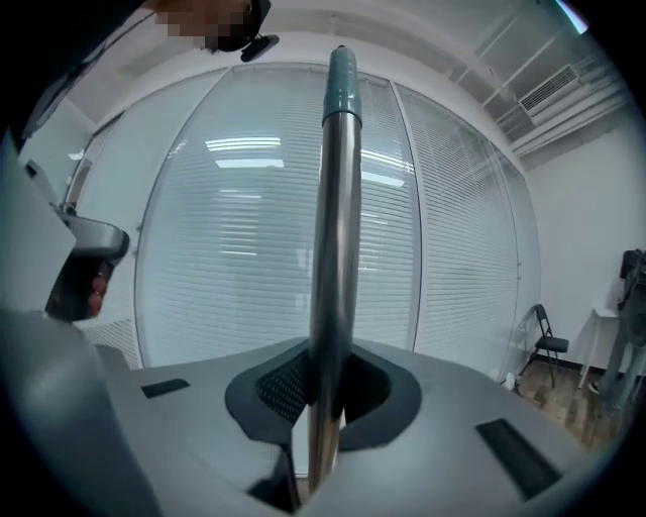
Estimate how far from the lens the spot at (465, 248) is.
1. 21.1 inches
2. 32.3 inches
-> 1
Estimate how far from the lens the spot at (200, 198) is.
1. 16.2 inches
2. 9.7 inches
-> 1
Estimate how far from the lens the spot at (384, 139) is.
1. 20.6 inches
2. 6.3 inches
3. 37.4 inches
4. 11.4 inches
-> 1
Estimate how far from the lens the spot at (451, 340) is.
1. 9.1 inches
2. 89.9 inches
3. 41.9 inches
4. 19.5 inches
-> 4
